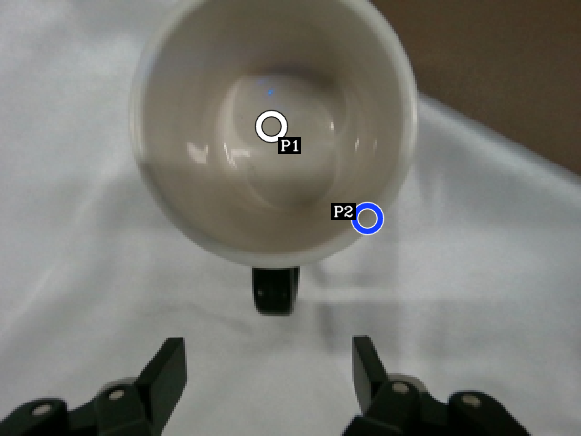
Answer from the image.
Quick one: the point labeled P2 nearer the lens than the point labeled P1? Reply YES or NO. YES
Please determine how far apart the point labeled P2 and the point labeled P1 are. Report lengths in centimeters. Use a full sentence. The direct distance between the point labeled P2 and the point labeled P1 works out to 9.4 centimeters.
